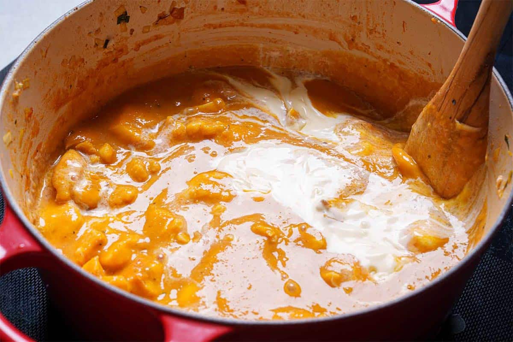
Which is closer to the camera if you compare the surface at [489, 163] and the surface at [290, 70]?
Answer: surface at [489, 163]
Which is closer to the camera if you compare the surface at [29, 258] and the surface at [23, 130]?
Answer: surface at [29, 258]
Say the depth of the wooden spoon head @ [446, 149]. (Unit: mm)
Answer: 430
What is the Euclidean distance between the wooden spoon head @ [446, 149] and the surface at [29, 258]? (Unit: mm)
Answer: 227
